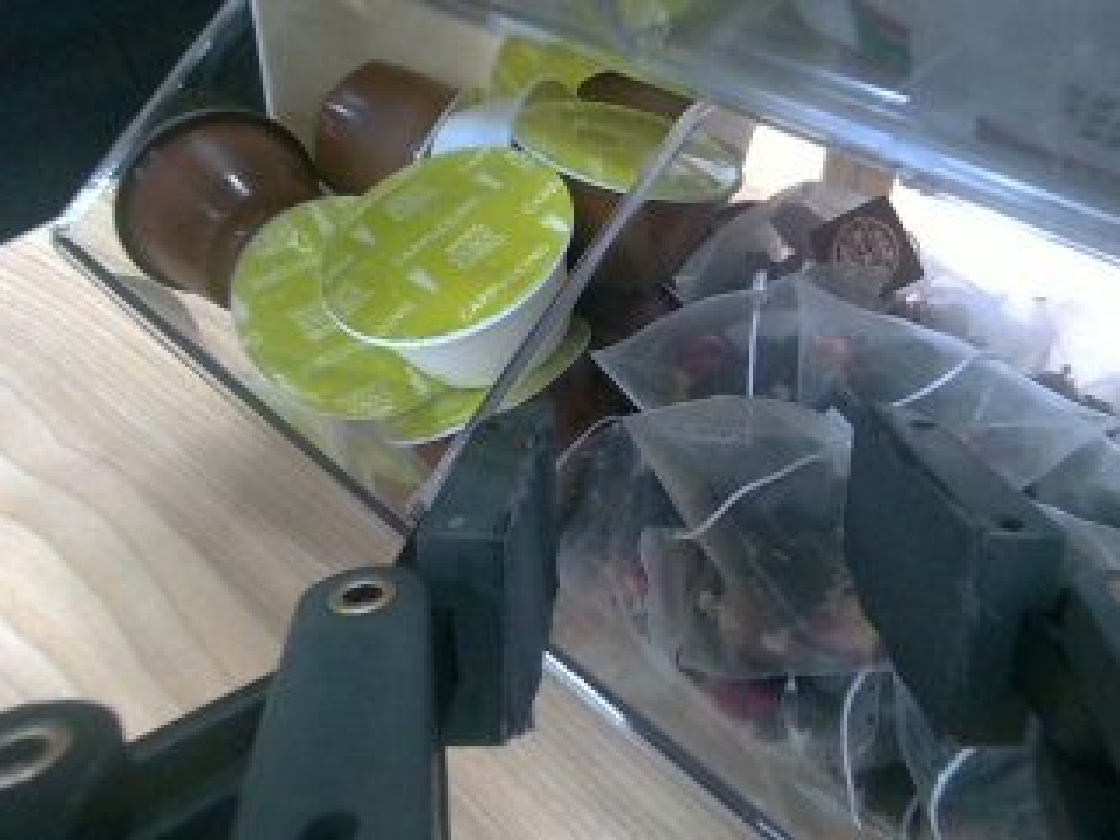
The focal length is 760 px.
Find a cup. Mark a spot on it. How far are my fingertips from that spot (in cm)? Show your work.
Where the fingertips would meet: at (699, 463), depth ~ 11.2 cm
Cup: at (222, 169), depth ~ 18.3 cm
Ahead = object depth - fingertip depth = 18.3 - 11.2 = 7.1 cm
Right of the fingertips ~ -11.0 cm
Down from the fingertips ~ -6.7 cm
Straight-line distance = sqrt(ahead**2 + right**2 + down**2) = sqrt(7.1**2 + (-11.0)**2 + (-6.7)**2) = 14.7 cm
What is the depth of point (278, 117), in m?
0.20
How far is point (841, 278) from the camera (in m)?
0.15
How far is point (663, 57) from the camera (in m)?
0.13
